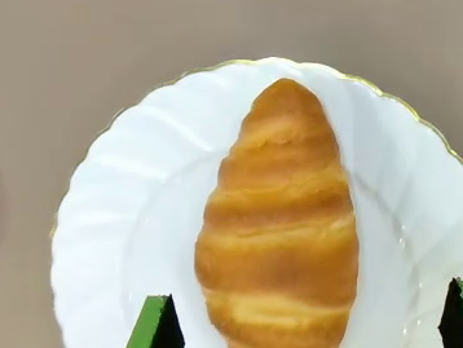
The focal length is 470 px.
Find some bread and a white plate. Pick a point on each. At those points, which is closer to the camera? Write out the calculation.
Bread: pixel (278, 247), depth ≈ 17.1 cm
White plate: pixel (432, 195), depth ≈ 19.8 cm
Compare the depths: 17.1 < 19.8
Closer to the camera: bread
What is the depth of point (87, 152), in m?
0.233
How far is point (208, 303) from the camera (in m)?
0.187
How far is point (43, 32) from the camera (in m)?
0.233
